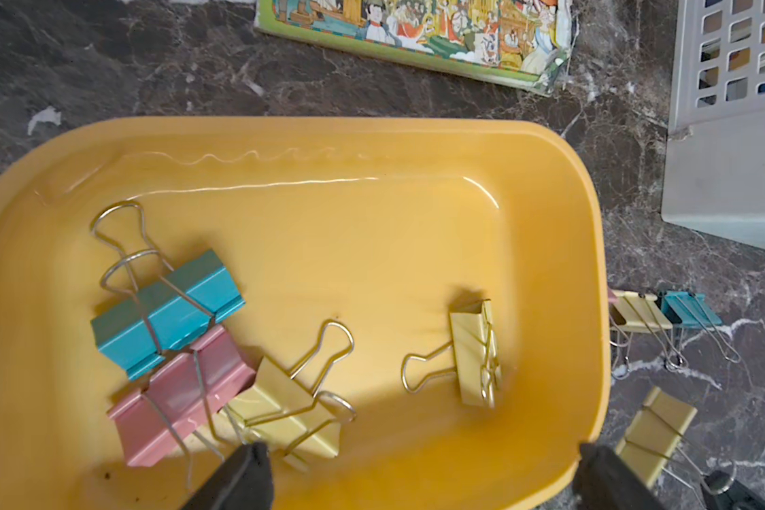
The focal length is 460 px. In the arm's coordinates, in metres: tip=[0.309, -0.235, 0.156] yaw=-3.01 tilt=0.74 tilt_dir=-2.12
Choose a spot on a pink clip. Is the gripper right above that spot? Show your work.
Pink clip: at (227, 374)
Where the gripper would land: (276, 348)
Offset right in the image ≈ -0.024 m
Offset up in the image ≈ -0.003 m
Image right, in the arm's axes = (cos(yaw), sin(yaw)) = (cos(-3.01), sin(-3.01)) = (-0.991, -0.131)
Image up, in the arm's axes = (-sin(yaw), cos(yaw)) = (0.131, -0.991)
Move = offset right × image right + offset up × image up = -0.024 × (-0.991, -0.131) + (-0.003) × (0.131, -0.991) = (0.023, 0.006) m
Goal = tip + move = (0.309, -0.235) + (0.023, 0.006) = (0.332, -0.229) m
Distance to move = √(0.023² + 0.006²) = 0.024 m
Lined up (within 0.02 m)? 0.024 ≥ 0.02, so no
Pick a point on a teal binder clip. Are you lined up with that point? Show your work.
Teal binder clip: at (168, 311)
Where the gripper would land: (276, 348)
Offset right in the image ≈ -0.045 m
Offset up in the image ≈ 0.020 m
Image right, in the arm's axes = (cos(yaw), sin(yaw)) = (cos(-3.01), sin(-3.01)) = (-0.991, -0.131)
Image up, in the arm's axes = (-sin(yaw), cos(yaw)) = (0.131, -0.991)
Move = offset right × image right + offset up × image up = -0.045 × (-0.991, -0.131) + 0.020 × (0.131, -0.991) = (0.047, -0.014) m
Goal = tip + move = (0.309, -0.235) + (0.047, -0.014) = (0.356, -0.249) m
Distance to move = √(0.047² + (-0.014)²) = 0.049 m
Lined up (within 0.02 m)? 0.049 ≥ 0.02, so no
